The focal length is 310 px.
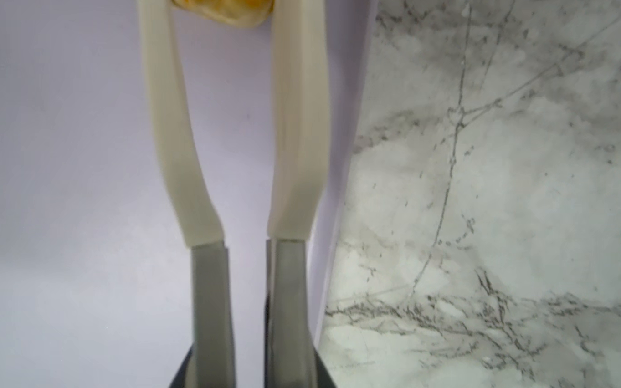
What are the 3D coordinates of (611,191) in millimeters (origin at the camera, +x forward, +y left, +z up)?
(186, -149, 2)

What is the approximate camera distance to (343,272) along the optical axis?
173mm

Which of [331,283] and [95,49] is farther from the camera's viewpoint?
[331,283]

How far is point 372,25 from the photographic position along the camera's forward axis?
0.123 m

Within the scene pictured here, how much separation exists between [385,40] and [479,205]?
0.306 feet

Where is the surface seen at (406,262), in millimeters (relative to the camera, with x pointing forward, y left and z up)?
(179, -49, -34)

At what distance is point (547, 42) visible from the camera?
15.0 cm

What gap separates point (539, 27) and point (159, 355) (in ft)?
0.787

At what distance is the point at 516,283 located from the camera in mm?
198

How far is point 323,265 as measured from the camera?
0.160m

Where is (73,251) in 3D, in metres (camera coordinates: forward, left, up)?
(0.135, 0.119, -0.027)

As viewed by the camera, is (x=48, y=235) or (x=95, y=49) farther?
(x=48, y=235)

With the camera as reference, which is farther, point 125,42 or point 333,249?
point 333,249

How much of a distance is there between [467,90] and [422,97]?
0.066 feet

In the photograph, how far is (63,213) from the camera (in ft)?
0.420

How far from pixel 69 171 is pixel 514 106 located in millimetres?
206

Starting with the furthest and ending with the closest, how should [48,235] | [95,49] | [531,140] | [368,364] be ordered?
[368,364] > [531,140] > [48,235] > [95,49]

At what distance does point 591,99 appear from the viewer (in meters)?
0.164

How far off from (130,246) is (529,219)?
20.5cm

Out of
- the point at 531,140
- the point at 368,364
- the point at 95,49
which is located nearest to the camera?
the point at 95,49

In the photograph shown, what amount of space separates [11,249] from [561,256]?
28.9 centimetres

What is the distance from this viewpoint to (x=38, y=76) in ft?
0.350

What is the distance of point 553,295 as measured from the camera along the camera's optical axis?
8.09 inches
